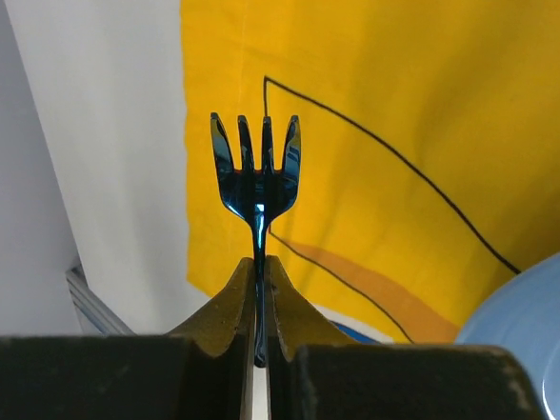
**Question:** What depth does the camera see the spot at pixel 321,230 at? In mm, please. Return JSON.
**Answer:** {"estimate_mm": 197}

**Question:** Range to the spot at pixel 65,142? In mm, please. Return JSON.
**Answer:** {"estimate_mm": 371}

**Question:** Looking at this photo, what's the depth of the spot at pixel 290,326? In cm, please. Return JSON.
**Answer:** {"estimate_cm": 8.0}

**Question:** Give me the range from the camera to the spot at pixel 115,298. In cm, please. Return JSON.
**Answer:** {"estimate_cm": 48.6}

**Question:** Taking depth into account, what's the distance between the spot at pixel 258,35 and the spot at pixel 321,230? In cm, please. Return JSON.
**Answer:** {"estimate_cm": 10.0}

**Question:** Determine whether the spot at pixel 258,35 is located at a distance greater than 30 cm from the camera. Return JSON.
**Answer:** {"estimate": false}

